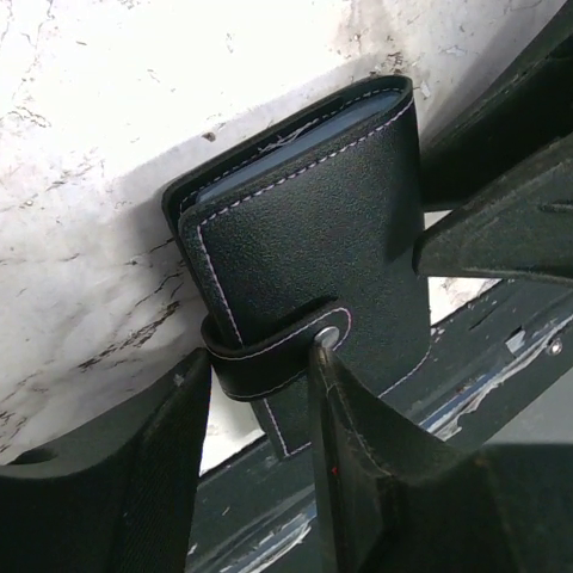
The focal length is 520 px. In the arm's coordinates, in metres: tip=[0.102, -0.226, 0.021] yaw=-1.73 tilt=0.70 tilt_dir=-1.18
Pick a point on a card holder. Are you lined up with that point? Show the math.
Card holder: pixel (295, 215)
Going straight down, the gripper lands at: (259, 357)
Gap right in the picture ≈ 0.008 m
Gap up in the picture ≈ 0.043 m
Picture right, in the arm's axes = (cos(yaw), sin(yaw)) = (cos(-1.73), sin(-1.73)) = (-0.159, -0.987)
Picture up, in the arm's axes = (-sin(yaw), cos(yaw)) = (0.987, -0.159)
Move = gap right × picture right + gap up × picture up = 0.008 × (-0.159, -0.987) + 0.043 × (0.987, -0.159) = (0.041, -0.015) m
Target = tip + move = (0.102, -0.226) + (0.041, -0.015) = (0.143, -0.241) m
Length of the move = √(0.041² + (-0.015)²) = 0.044 m
Lined up (within 0.02 m)? 0.044 ≥ 0.02, so no
